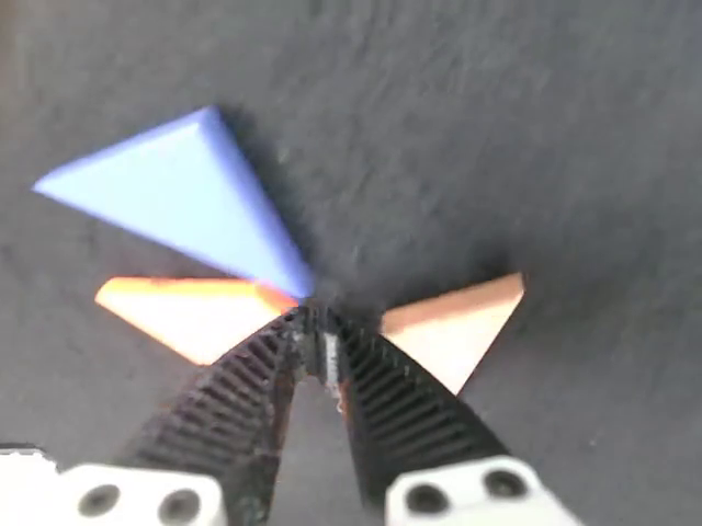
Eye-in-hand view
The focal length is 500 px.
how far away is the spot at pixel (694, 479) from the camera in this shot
14.7 cm

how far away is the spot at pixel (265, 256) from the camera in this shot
11.7 cm

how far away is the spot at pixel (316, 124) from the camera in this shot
10.1 cm

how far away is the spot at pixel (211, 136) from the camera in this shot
10.1 cm

